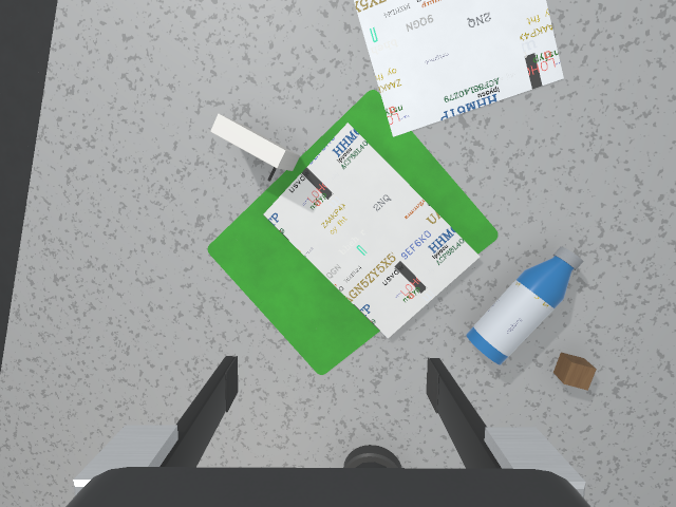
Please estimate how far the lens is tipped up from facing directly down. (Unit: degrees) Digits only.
12
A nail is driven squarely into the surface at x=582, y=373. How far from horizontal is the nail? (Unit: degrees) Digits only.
90
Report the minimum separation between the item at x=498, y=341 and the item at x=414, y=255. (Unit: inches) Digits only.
2
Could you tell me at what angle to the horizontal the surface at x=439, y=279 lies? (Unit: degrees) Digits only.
0
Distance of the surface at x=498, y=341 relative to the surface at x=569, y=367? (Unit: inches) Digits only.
4
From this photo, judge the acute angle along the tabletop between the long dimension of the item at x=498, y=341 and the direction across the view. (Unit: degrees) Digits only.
53
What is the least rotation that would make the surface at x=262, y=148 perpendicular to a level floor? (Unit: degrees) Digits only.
90
